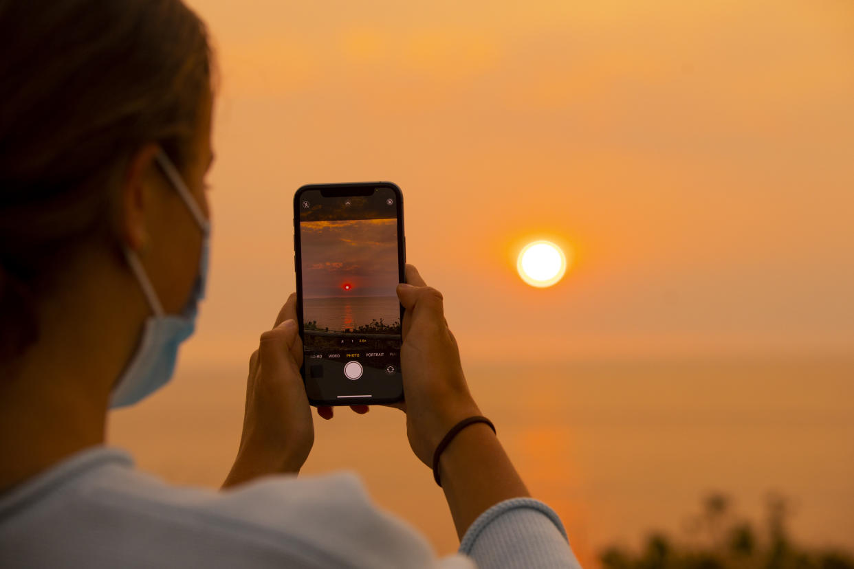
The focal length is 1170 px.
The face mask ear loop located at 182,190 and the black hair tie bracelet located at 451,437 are 9.2 inches apart.
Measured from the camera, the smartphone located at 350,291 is 33.0 inches away.
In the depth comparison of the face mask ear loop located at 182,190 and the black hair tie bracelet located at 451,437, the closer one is the face mask ear loop.
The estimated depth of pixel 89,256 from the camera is 20.5 inches.
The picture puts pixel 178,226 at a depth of 22.3 inches.
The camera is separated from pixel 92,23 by 20.2 inches.
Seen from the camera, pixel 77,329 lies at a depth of 20.5 inches.
